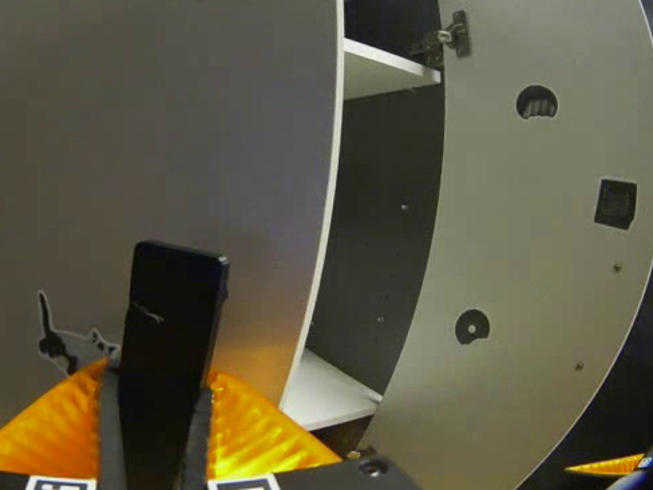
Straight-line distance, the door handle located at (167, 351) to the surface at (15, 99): 6.2 in.
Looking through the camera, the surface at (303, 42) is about 4.9 in away.
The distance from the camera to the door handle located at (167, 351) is 4.2 in.
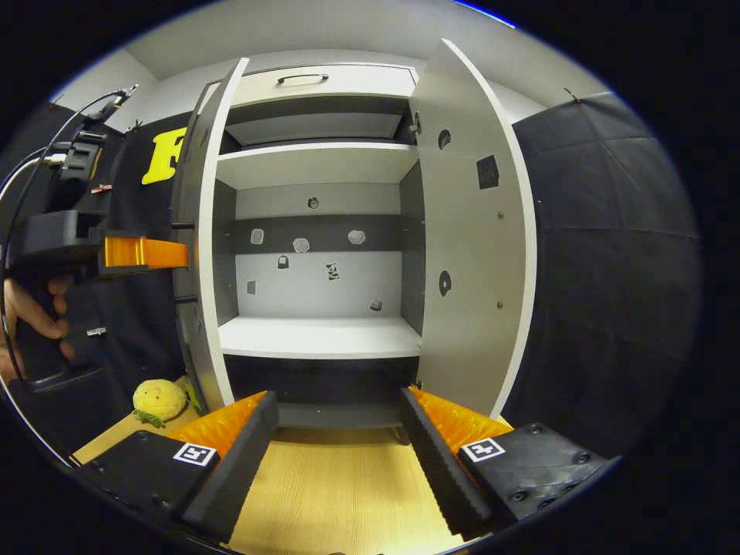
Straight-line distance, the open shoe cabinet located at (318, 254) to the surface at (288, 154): 13.2 in.
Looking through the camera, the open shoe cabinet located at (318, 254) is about 27.3 in away.
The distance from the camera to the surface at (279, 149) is 16.7 in.
